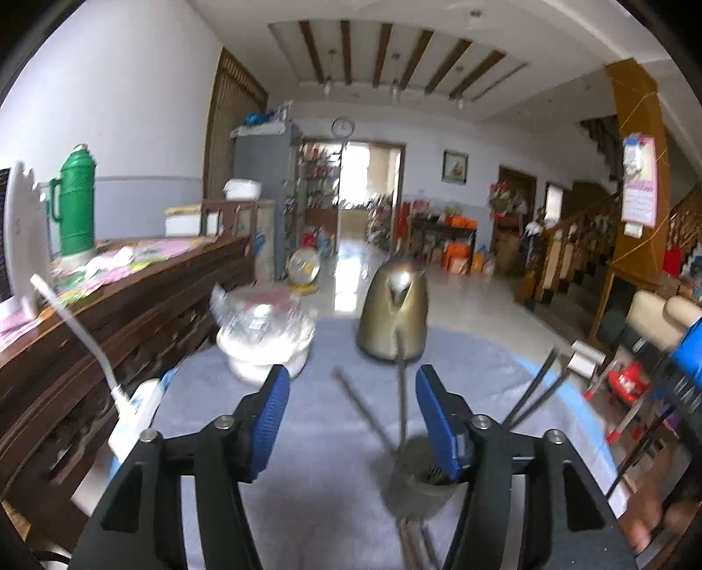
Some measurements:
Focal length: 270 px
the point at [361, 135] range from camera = 390 cm.
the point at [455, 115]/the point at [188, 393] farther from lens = The point at [455, 115].
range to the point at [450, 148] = 390 cm.
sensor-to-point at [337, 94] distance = 331 cm.
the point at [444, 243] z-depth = 422 cm.
